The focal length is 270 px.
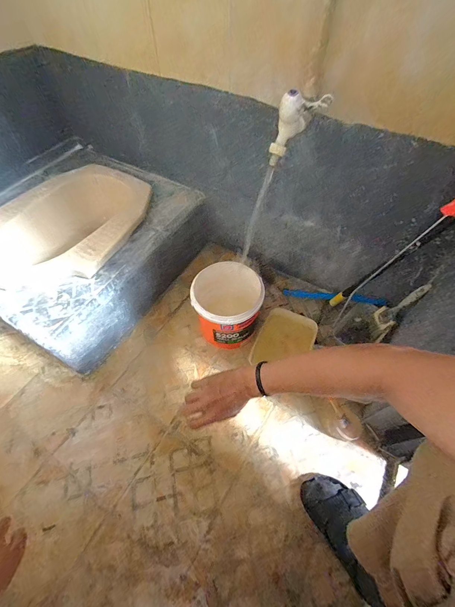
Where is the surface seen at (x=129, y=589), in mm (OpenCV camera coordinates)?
(-190, 552, 528)

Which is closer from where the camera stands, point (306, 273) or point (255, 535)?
point (255, 535)

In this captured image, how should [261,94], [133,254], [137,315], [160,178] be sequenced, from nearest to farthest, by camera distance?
[261,94] < [133,254] < [137,315] < [160,178]

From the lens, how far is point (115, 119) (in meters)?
0.880

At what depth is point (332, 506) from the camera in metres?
0.546

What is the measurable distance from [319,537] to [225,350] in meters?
0.461

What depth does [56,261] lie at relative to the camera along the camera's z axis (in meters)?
0.693

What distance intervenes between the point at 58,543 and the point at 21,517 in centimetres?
10.3

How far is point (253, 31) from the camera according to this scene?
522 millimetres

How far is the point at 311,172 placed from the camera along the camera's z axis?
669 mm

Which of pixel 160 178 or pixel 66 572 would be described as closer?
pixel 66 572

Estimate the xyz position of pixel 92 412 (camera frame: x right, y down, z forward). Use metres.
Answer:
(-0.351, 0.281, 0.711)

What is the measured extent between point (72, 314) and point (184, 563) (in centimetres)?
57.9

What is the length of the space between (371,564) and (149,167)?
1.137 meters

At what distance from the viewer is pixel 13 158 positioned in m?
0.861

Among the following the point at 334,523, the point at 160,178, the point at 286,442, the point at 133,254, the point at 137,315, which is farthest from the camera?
the point at 160,178

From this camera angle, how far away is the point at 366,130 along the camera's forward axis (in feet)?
1.783

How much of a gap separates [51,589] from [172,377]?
1.489 feet

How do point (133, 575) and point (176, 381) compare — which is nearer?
point (133, 575)

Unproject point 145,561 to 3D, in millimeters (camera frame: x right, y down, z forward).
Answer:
(-166, 520, 553)

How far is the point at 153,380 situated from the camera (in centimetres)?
75.5

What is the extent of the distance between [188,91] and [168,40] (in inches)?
3.81

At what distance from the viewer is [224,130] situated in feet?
2.278
